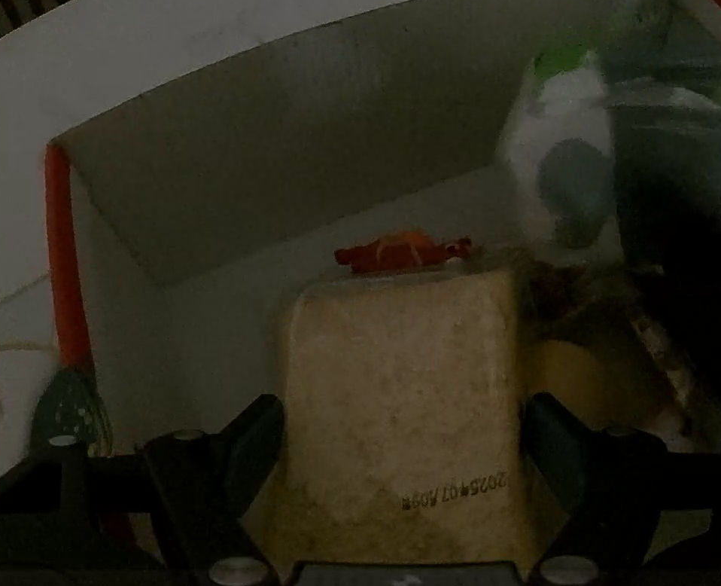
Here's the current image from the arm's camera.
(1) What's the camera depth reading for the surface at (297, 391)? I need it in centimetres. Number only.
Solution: 14
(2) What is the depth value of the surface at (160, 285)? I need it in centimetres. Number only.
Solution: 25
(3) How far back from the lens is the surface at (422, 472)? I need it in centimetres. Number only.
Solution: 13
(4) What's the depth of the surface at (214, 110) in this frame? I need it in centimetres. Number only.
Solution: 19
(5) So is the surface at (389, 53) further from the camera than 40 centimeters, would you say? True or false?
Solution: false
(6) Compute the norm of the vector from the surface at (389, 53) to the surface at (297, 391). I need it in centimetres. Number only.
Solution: 13
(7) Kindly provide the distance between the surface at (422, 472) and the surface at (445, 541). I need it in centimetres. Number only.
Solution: 2
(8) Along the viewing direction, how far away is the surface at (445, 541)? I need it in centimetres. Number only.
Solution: 12
